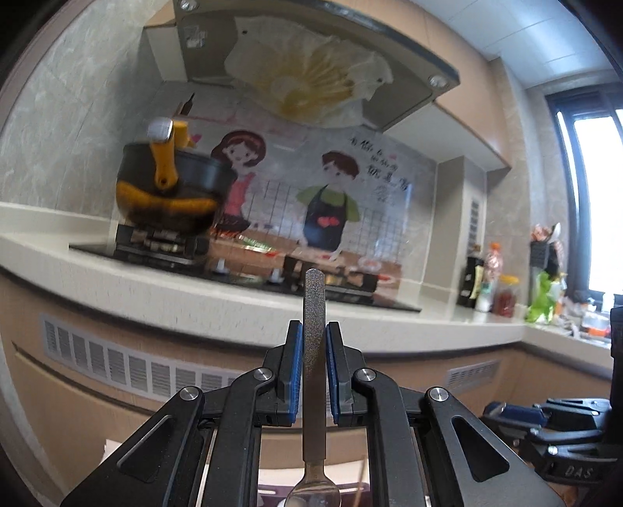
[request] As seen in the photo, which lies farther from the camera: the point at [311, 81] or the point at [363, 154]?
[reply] the point at [363, 154]
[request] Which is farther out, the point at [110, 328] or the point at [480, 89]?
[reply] the point at [480, 89]
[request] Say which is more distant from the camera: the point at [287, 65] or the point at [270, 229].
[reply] the point at [270, 229]
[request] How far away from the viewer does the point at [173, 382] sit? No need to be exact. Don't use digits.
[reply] twenty-six centimetres
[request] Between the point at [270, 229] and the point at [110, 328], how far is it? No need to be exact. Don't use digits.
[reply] sixty-six centimetres
